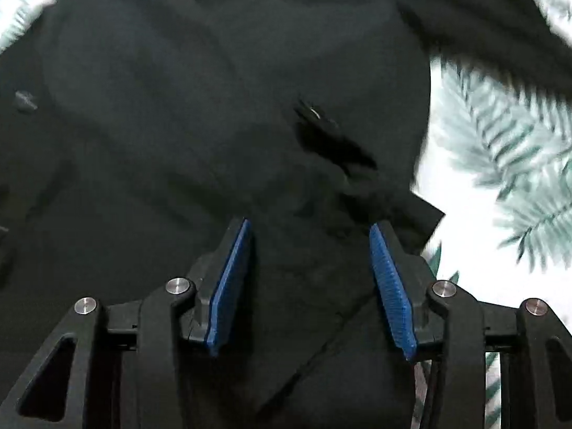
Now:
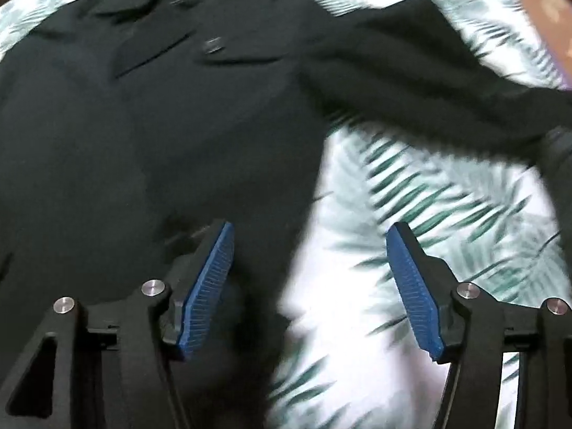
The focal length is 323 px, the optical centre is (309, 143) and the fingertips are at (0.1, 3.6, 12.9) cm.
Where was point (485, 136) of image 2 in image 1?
[561, 81]
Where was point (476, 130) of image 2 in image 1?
[553, 75]
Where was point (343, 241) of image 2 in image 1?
[460, 161]
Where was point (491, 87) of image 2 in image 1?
[563, 44]
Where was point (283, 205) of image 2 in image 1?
[404, 122]
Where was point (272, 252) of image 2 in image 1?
[401, 162]
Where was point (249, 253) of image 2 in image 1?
[380, 161]
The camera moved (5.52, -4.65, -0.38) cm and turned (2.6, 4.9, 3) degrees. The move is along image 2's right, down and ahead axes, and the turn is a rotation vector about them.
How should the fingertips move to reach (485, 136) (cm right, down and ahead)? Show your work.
Same point in image 1: (561, 81)
Lens distortion: too large to triangulate
Depth by eye: about 23.4 cm
Right of the camera: about 14.3 cm
Down from the camera: about -0.6 cm
Offset = (right, down, depth) - fingertips = (14.3, -0.6, 23.4) - (0.1, 3.6, 12.9) = (14.2, -4.2, 10.5) cm
Between the fingers? no
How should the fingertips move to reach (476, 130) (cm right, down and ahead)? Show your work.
Same point in image 1: (553, 75)
Lens distortion: too large to triangulate
Depth by eye: about 23.6 cm
Right of the camera: about 13.5 cm
Down from the camera: about -1.0 cm
Offset = (right, down, depth) - fingertips = (13.5, -1.0, 23.6) - (0.1, 3.6, 12.9) = (13.4, -4.6, 10.7) cm
Between the fingers? no
